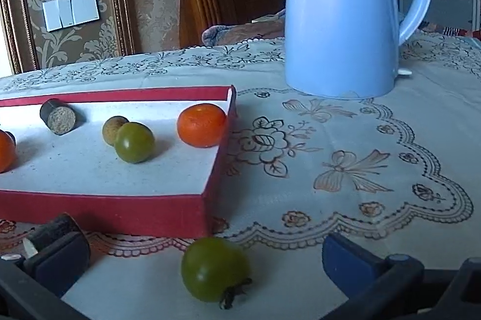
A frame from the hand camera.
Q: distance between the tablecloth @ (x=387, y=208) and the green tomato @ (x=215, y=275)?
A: 5.1 inches
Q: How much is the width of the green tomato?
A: 1.3 inches
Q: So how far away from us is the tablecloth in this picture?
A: 8.6 inches
